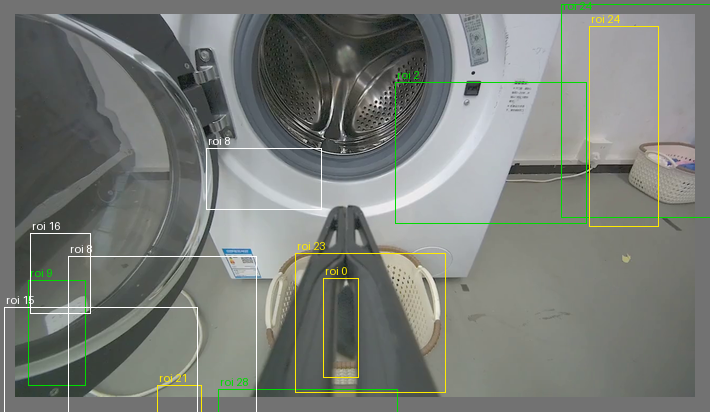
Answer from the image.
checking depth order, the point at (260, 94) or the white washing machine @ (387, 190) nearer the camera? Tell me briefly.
Pretty sure it's the point at (260, 94).
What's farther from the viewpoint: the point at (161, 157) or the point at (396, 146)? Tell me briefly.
The point at (396, 146) is the farther one.
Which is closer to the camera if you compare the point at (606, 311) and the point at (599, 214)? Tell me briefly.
The point at (606, 311) sits closer.
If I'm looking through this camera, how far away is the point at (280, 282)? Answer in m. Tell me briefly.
Roughly 0.520 metres.
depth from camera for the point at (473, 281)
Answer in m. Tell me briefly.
The point at (473, 281) sits about 0.675 metres away.
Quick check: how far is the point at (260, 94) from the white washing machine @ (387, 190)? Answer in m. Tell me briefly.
About 0.284 metres.
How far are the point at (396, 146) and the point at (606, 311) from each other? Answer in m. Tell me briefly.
About 0.658 metres, straight-line.
